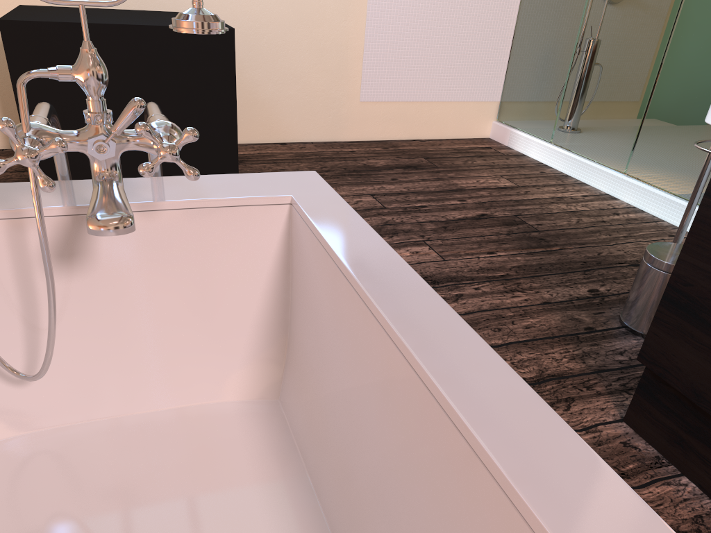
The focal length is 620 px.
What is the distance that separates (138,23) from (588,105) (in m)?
2.50

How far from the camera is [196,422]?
110 cm

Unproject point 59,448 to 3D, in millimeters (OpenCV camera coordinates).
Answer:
(-490, 261, 1018)

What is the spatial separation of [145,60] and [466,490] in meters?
2.45

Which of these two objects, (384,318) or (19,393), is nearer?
(384,318)

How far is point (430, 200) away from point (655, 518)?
2782mm

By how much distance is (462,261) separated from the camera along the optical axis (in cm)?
251

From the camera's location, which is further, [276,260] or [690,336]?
[690,336]

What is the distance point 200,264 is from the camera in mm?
1075

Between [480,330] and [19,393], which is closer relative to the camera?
[19,393]

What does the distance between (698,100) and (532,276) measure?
1341 millimetres

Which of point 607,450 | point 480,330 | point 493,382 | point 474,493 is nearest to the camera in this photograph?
point 474,493

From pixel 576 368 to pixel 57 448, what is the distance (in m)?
1.44

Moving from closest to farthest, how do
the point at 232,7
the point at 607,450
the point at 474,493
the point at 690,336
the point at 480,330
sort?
the point at 474,493 < the point at 690,336 < the point at 607,450 < the point at 480,330 < the point at 232,7

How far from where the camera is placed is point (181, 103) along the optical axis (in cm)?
265

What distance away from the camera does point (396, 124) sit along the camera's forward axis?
425 cm

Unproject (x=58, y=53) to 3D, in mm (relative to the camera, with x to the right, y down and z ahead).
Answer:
(-1163, -930, 2411)

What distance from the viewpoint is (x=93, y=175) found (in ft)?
2.65

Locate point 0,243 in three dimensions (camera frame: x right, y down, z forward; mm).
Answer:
(-552, -73, 957)

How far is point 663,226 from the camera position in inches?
120

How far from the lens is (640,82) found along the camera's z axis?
3223 millimetres

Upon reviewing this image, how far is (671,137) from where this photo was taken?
307 centimetres

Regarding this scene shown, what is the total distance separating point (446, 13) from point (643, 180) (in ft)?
5.57
